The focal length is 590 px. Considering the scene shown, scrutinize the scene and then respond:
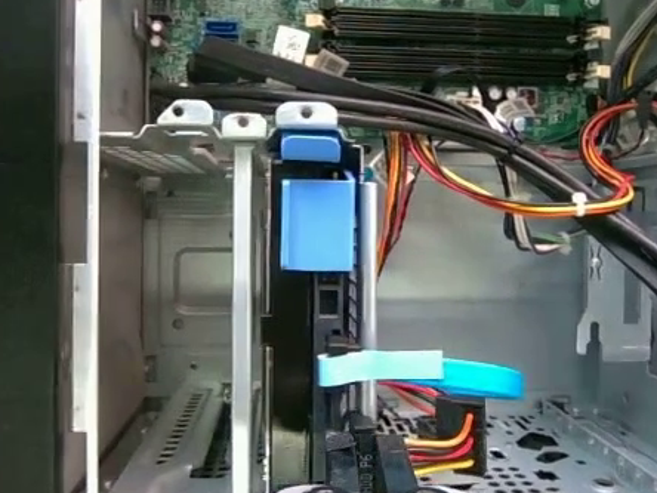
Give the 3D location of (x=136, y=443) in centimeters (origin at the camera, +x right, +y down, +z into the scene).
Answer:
(-8.7, 8.9, 26.7)

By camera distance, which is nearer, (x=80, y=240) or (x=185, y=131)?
(x=80, y=240)

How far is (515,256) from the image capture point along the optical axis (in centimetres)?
33.4

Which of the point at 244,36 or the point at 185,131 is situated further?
the point at 244,36

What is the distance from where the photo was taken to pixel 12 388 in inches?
5.76

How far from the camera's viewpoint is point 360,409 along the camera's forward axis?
17.9cm

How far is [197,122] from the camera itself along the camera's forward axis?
0.531ft

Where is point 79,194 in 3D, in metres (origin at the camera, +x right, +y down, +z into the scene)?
(-0.065, -0.014, 0.152)

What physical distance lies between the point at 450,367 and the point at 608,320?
150 millimetres

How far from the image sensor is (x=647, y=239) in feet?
0.744

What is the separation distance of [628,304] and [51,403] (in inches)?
9.82

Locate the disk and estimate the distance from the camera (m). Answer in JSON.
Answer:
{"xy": [302, 345], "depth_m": 0.172}

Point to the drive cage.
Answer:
(236, 308)

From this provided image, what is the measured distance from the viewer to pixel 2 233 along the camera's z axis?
0.473 feet

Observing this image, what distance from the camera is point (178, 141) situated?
0.615ft

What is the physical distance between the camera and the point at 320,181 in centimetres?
16.7

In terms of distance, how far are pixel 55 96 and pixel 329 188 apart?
7.5 cm

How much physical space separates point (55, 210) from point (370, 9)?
0.212 meters
